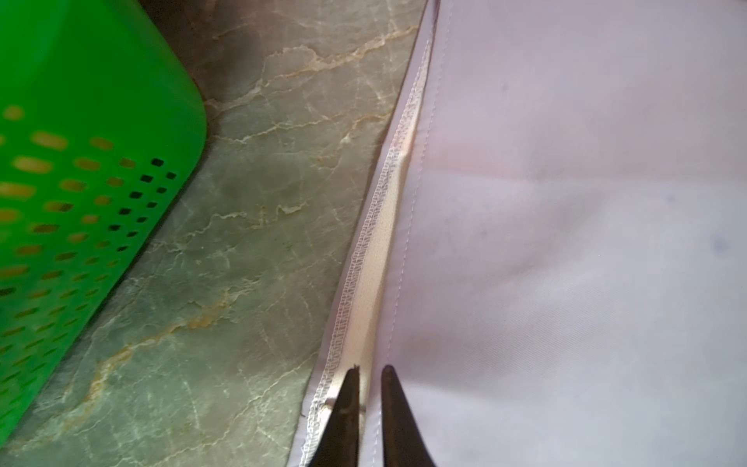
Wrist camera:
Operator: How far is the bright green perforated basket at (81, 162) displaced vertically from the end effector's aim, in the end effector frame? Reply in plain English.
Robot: Relative to where the jaws point in the wrist view, the bright green perforated basket at (81, 162) is 7.0 cm up.
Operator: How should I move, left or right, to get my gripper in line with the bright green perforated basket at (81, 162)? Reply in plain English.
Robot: To center on the bright green perforated basket at (81, 162), the arm must translate left.
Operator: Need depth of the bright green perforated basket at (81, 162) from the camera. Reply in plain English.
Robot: In camera coordinates, the bright green perforated basket at (81, 162) has a depth of 7.8 cm.
